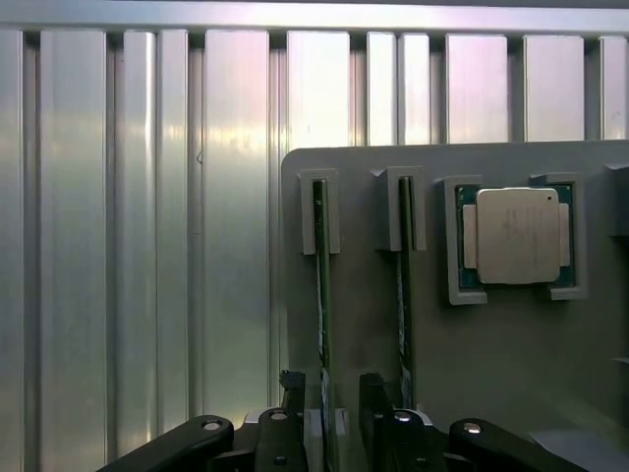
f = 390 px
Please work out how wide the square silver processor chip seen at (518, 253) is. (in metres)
Close to 0.038 metres.
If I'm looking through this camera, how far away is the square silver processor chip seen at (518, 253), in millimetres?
172 millimetres, roughly.
